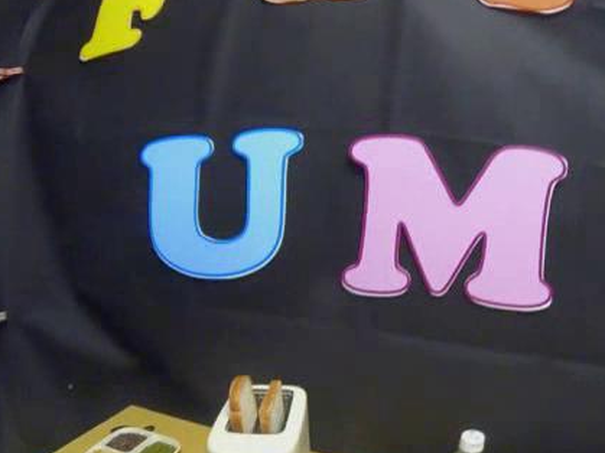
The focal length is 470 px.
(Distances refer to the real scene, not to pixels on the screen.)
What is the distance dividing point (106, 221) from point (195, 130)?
11.16 inches

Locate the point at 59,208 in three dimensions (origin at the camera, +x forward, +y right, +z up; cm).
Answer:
(97.8, -54.2, 8.4)

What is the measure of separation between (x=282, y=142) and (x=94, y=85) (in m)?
0.488

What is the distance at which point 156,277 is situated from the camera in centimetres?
89.9

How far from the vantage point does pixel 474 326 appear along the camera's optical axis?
2.327 feet

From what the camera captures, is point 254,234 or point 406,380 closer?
point 406,380

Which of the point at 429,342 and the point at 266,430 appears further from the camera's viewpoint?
the point at 429,342

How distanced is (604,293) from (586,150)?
267mm

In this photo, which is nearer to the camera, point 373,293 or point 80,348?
point 373,293

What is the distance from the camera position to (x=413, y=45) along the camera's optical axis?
726 millimetres

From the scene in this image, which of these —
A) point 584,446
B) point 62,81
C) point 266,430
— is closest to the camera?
point 266,430

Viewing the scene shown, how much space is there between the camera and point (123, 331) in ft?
3.088

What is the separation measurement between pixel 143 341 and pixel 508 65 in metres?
0.898

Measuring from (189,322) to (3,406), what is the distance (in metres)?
0.601

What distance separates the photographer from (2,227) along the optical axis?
0.980 meters

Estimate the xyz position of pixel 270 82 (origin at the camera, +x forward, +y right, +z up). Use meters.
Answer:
(0.805, -0.061, 0.296)

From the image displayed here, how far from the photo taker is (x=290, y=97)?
79.5cm

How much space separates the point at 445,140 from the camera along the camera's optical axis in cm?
71.8

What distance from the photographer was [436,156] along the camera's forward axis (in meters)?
0.724

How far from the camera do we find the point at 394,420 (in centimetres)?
75.1

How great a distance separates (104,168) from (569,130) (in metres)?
0.853

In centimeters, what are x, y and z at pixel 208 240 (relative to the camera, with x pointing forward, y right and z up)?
(85.5, -17.0, -2.3)

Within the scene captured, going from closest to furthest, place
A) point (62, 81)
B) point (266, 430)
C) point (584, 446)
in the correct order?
point (266, 430), point (584, 446), point (62, 81)
